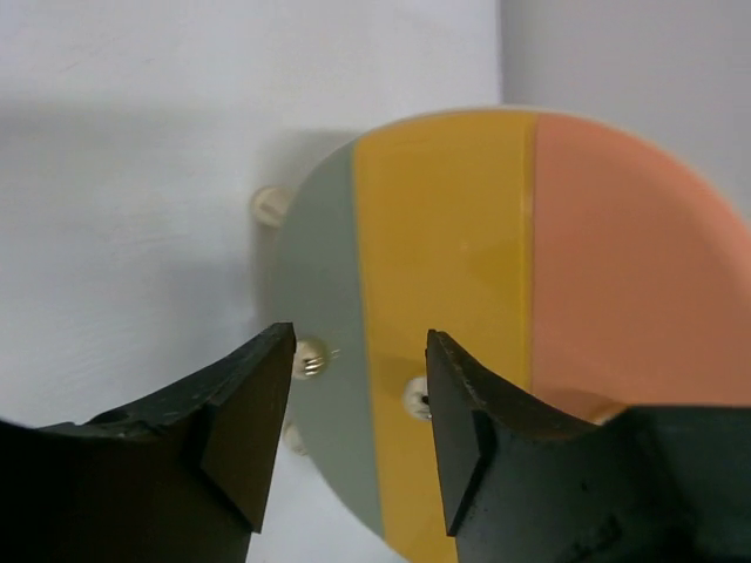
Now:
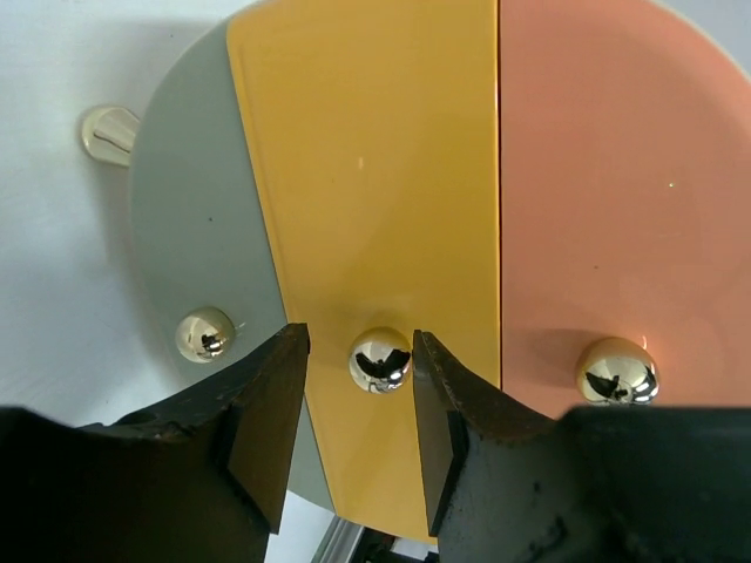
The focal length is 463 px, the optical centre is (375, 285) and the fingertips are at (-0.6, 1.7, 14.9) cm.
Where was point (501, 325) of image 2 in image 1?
[531, 378]
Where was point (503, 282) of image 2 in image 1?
[533, 342]
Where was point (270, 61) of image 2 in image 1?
[381, 164]
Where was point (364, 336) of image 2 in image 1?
[418, 372]
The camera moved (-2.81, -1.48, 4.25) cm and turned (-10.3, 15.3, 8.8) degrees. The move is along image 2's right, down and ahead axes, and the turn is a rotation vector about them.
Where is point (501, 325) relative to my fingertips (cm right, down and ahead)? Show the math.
Match in image 1: (531, 378)
Lens distortion: small
Corrected for the turn = (531, 378) rotated by (10.3, -15.3, -8.8) degrees = (406, 277)
Disparity in x = 406 − 501 = -95 px
Pixels from centre = 406 − 375 = 31 px
Depth = (focal length × move right − pixels from centre × move ahead) ÷ disparity = (463 × (-2.81) − 31 × 4.25) ÷ (-95) = (-1301.03 − 131.75) ÷ (-95) = -1432.78 ÷ (-95) = 15.1 cm
Right of the camera = (x − centre x) × depth ÷ focal length = (501 − 375) × 15.1 ÷ 463 = 4.1 cm
Down from the camera = (y − centre y) × depth ÷ focal length = (325 − 285) × 15.1 ÷ 463 = 1.3 cm
From the fingertips = (right, down, depth) − fingertips = (4.1, 1.3, 15.1) − (-0.6, 1.7, 14.9) = (4.7, -0.4, 0.2) cm
Is that point where the fingertips would close? maybe
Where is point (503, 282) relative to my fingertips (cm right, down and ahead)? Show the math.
Match in image 1: (533, 342)
Lens distortion: small
Corrected for the turn = (533, 342) rotated by (10.3, -15.3, -8.8) degrees = (404, 243)
Disparity in x = 404 − 503 = -99 px
Pixels from centre = 404 − 375 = 29 px
Depth = (focal length × move right − pixels from centre × move ahead) ÷ disparity = (463 × (-2.81) − 29 × 4.25) ÷ (-99) = (-1301.03 − 123.25) ÷ (-99) = -1424.28 ÷ (-99) = 14.4 cm
Right of the camera = (x − centre x) × depth ÷ focal length = (503 − 375) × 14.4 ÷ 463 = 4.0 cm
Down from the camera = (y − centre y) × depth ÷ focal length = (282 − 285) × 14.4 ÷ 463 = -0.1 cm
From the fingertips = (right, down, depth) − fingertips = (4.0, -0.1, 14.4) − (-0.6, 1.7, 14.9) = (4.6, -1.8, -0.5) cm
Is that point where the fingertips would close? maybe
